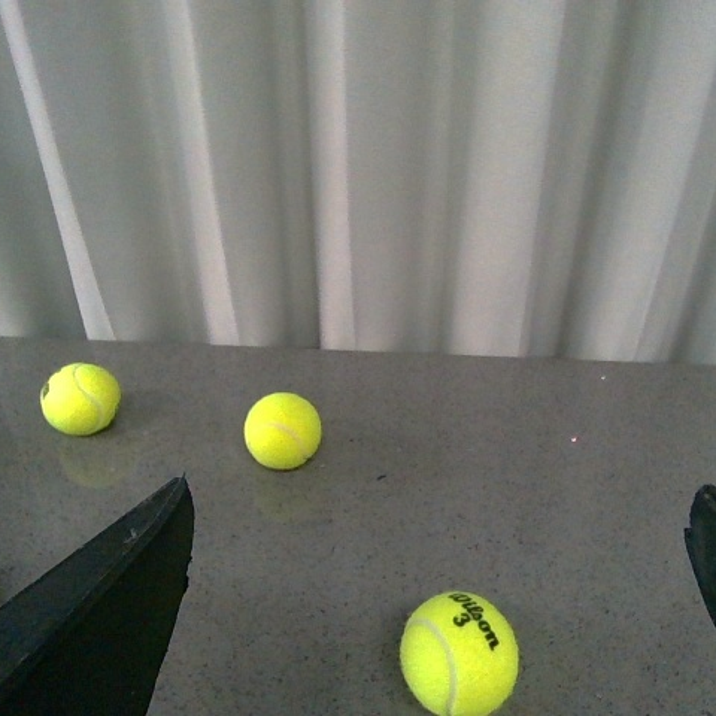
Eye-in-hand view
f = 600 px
Question: what's the in-plane offset to the ball at (458,652) from the tool tip's line
Answer in cm.
Answer: right by 3, down by 22

Question: Would a 5 cm advance of the TCP along its approach vector fall short of the ball at (458,652)?
Answer: yes

